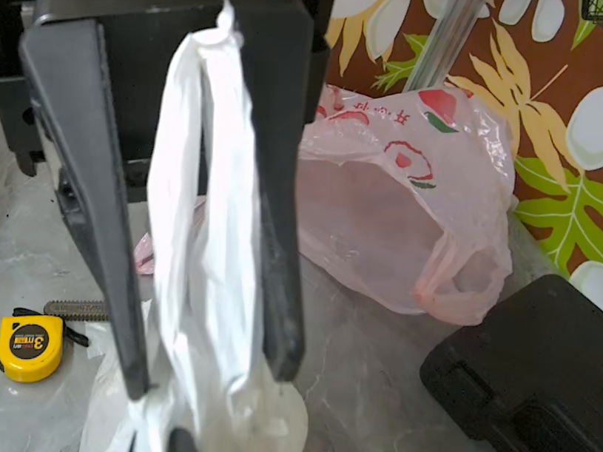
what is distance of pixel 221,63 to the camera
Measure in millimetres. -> 108mm
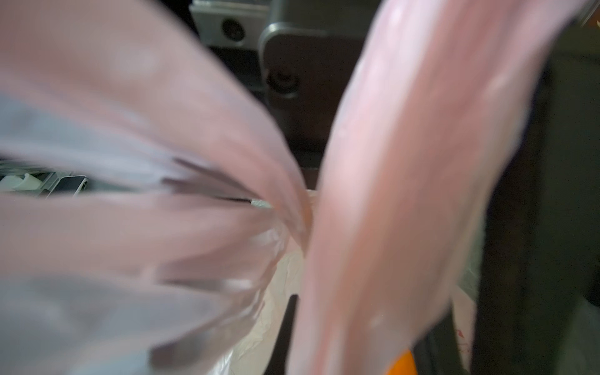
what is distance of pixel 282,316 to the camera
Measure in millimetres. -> 312mm
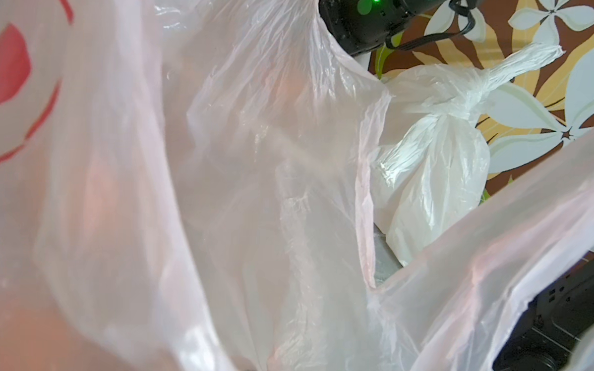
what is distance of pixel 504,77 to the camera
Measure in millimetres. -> 489mm
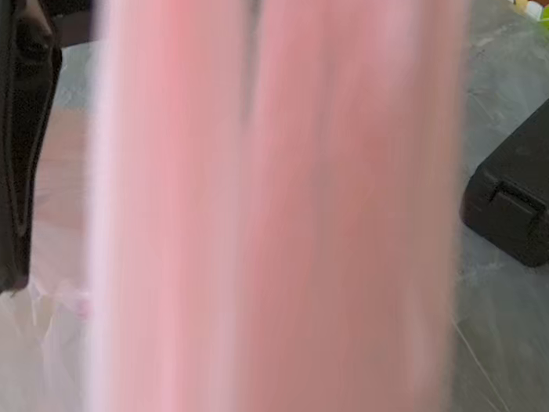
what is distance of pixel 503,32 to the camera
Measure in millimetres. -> 668mm
